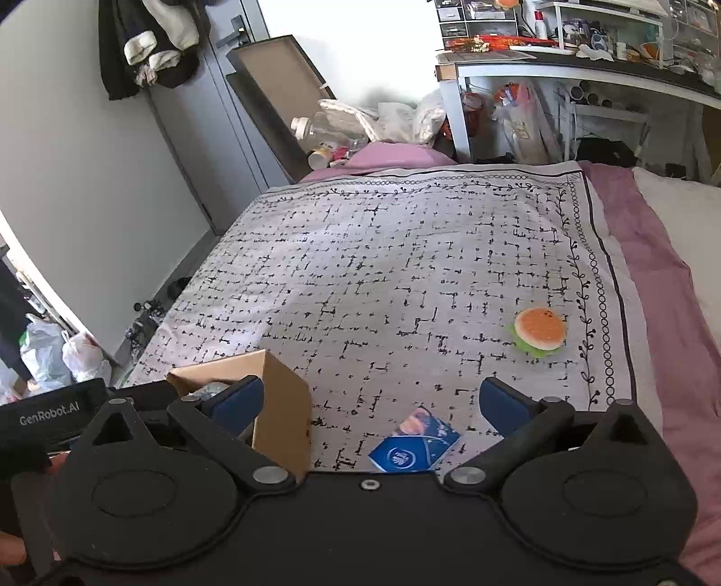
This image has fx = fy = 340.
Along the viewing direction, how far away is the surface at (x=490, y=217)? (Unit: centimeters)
49.6 cm
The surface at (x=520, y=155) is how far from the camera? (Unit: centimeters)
86.5 cm
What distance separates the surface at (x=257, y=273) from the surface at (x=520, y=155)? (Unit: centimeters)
80.1 cm
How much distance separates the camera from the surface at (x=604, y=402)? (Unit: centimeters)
27.0 cm
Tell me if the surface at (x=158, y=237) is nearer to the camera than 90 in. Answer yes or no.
Yes
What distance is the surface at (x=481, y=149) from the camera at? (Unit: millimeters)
970 mm
